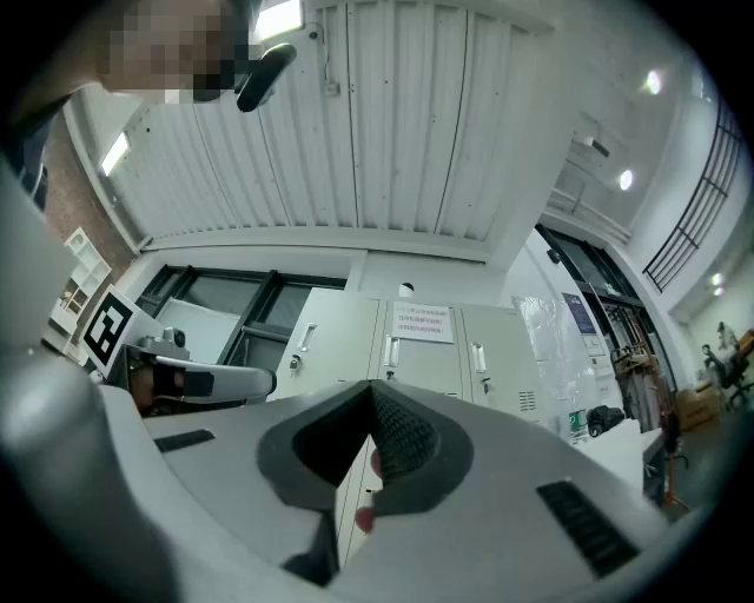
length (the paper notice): 215 mm
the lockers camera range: 546 mm
